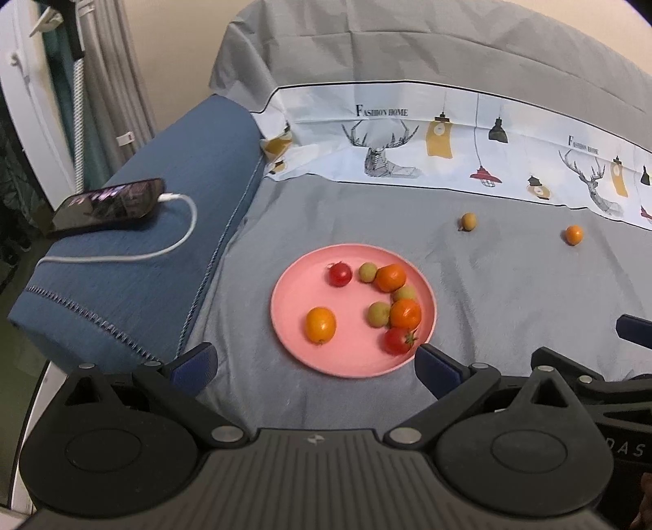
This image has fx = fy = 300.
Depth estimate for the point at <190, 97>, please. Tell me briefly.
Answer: Approximately 807 millimetres.
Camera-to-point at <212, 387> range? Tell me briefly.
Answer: Somewhere near 294 millimetres.
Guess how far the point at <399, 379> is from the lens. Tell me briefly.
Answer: Roughly 304 millimetres.
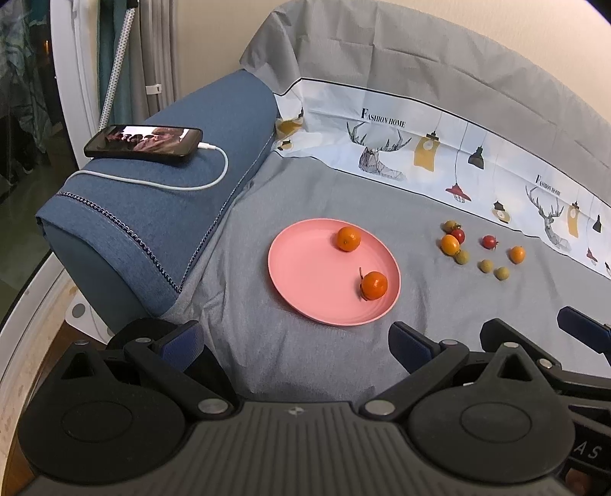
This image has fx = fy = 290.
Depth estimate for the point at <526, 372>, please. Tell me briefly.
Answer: Approximately 64 millimetres.
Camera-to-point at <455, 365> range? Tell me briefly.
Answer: Somewhere near 75 millimetres.
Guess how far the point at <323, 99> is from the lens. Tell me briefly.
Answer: Roughly 653 millimetres.
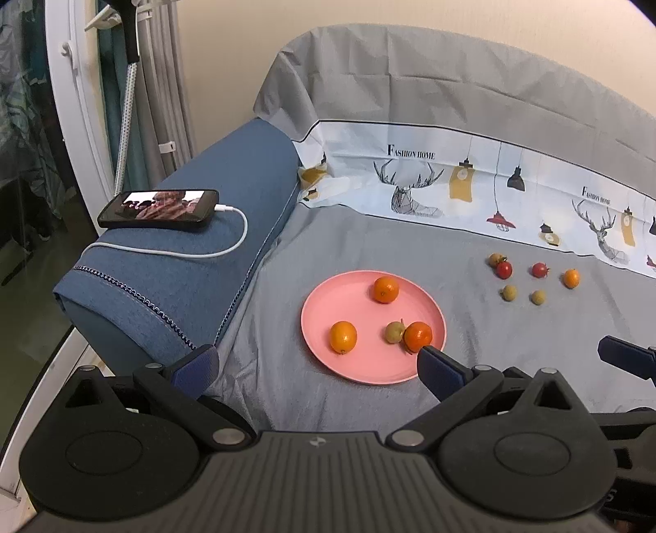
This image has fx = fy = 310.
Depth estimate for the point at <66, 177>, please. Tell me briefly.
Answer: Approximately 735 millimetres.
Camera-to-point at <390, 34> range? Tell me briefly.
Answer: Somewhere near 553 millimetres.
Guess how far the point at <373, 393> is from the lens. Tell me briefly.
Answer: Roughly 337 millimetres.
